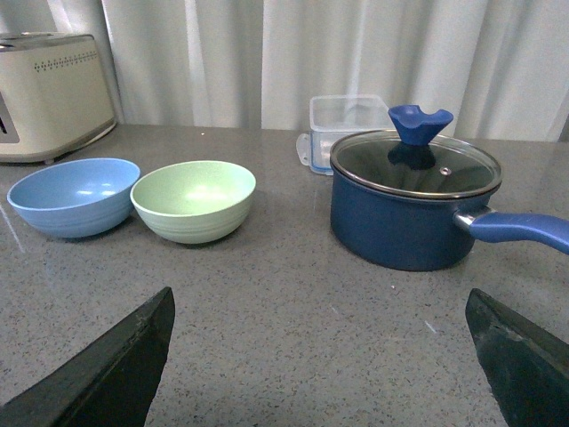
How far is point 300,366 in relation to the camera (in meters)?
0.256

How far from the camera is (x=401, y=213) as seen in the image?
31.2 cm

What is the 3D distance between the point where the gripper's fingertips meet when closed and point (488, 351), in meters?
0.047

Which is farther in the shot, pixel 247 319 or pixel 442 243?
pixel 442 243

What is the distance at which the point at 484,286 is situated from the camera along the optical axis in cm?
33.0

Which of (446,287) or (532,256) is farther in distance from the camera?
(532,256)

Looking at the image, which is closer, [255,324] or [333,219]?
[255,324]

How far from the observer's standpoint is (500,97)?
67.6 centimetres

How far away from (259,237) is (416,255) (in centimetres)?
16.8

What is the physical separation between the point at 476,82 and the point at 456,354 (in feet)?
1.929

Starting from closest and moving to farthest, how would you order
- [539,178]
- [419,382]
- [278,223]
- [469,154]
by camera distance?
[419,382]
[469,154]
[278,223]
[539,178]

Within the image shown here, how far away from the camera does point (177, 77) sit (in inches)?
28.84

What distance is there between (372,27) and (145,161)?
1.514 ft

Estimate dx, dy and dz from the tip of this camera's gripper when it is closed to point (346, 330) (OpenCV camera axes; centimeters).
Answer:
(4.2, 6.8, 18.4)

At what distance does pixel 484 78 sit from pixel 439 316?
557 mm

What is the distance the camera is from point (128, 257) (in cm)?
37.0

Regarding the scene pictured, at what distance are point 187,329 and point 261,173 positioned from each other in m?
0.315

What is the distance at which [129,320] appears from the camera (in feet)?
0.272

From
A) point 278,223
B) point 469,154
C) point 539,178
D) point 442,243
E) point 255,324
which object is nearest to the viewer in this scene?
point 255,324

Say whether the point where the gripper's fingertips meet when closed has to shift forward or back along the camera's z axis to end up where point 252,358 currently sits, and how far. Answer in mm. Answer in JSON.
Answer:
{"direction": "forward", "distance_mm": 161}

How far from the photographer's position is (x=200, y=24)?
647 millimetres

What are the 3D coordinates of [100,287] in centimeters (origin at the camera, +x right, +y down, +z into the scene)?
(-17.3, 6.6, 33.0)

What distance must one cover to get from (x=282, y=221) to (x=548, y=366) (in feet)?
1.195

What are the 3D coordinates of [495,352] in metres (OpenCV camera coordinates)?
(0.053, 0.034, 0.087)

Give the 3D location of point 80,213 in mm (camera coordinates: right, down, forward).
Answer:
(-208, -5, 358)

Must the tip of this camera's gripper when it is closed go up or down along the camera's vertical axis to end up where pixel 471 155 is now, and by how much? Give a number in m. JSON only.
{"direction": "up", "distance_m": 0.087}

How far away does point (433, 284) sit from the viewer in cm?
33.2
